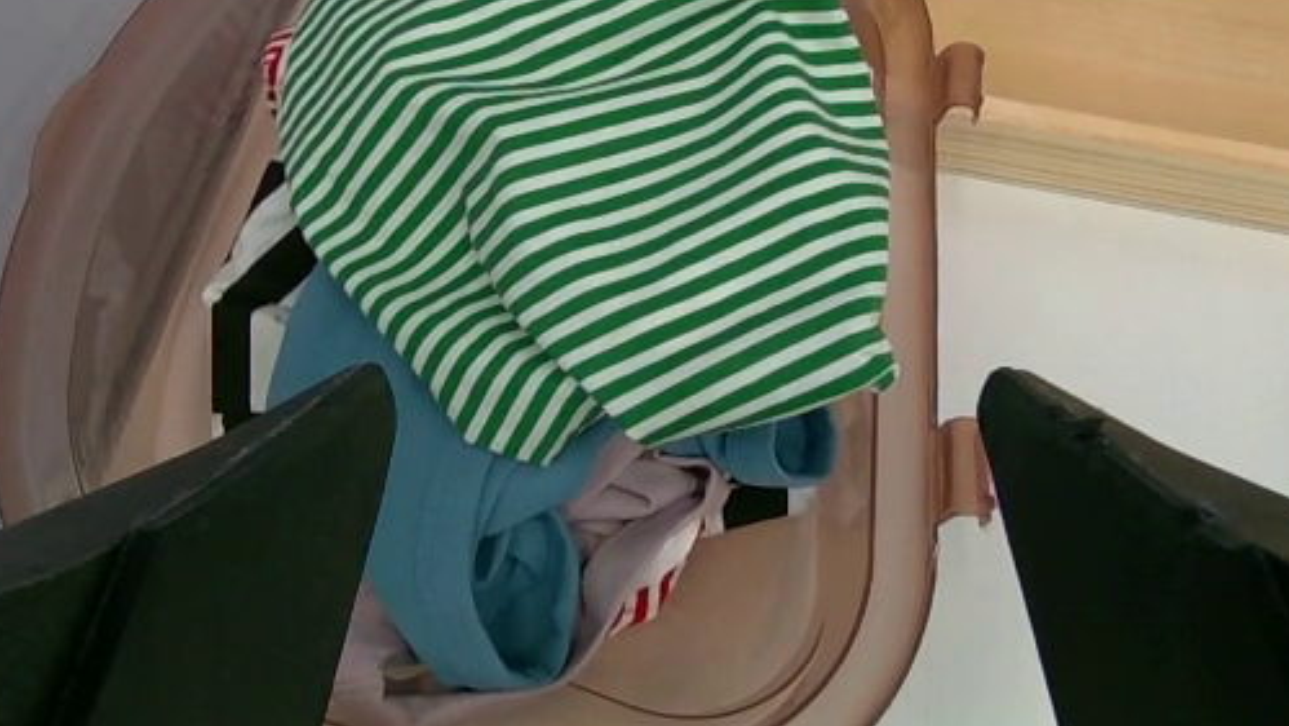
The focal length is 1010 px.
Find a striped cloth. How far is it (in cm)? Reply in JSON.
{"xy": [587, 153], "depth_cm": 32.1}
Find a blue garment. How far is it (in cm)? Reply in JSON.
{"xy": [474, 561], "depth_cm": 34.3}
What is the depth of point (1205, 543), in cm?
8.6
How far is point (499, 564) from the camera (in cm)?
36.1
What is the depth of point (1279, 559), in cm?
7.8
